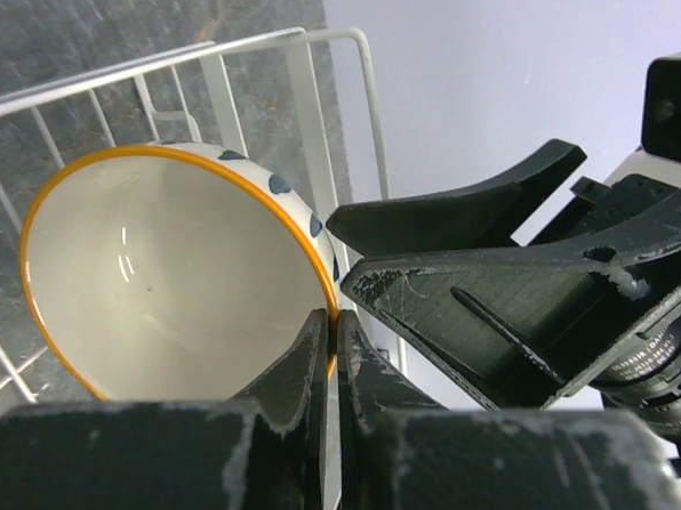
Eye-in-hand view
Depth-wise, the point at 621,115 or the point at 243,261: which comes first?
the point at 243,261

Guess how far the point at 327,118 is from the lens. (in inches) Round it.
21 inches

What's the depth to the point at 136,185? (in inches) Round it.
6 inches

